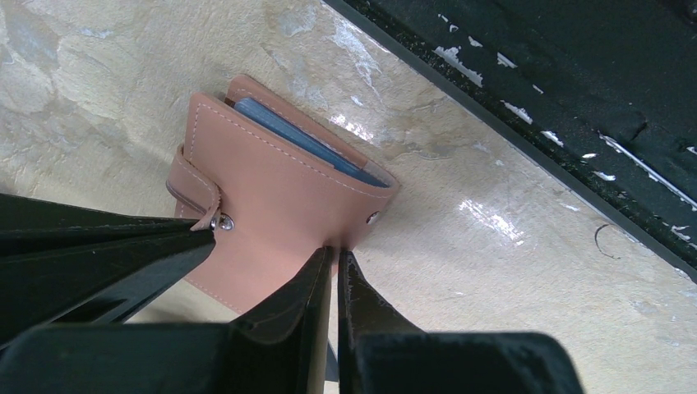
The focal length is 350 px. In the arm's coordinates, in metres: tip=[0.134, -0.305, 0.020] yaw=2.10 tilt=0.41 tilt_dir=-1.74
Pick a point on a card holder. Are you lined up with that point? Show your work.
Card holder: at (298, 205)
Spot straight below the gripper: (345, 238)
Offset right in the image ~ -0.013 m
Offset up in the image ~ 0.026 m
Image right, in the arm's axes = (cos(yaw), sin(yaw)) = (cos(2.10), sin(2.10)) = (-0.505, 0.863)
Image up, in the arm's axes = (-sin(yaw), cos(yaw)) = (-0.863, -0.505)
Move = offset right * image right + offset up * image up = -0.013 * (-0.505, 0.863) + 0.026 * (-0.863, -0.505) = (-0.016, -0.024) m
New position = tip + move = (0.134, -0.305) + (-0.016, -0.024) = (0.118, -0.329) m
Length of the move = sqrt((-0.016)**2 + (-0.024)**2) = 0.029 m
Lined up (within 0.02 m)? 0.029 >= 0.02, so no
